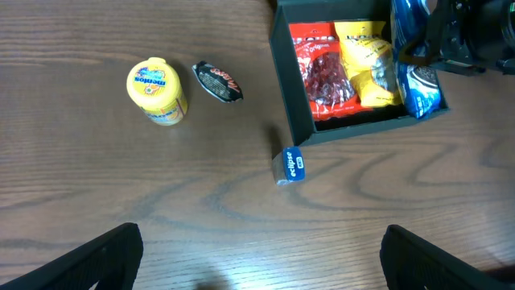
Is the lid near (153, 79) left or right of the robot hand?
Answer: left
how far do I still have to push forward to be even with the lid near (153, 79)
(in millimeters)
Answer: 214 mm
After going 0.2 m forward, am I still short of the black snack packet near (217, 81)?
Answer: yes
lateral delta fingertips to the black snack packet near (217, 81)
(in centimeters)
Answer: left by 6.0 cm
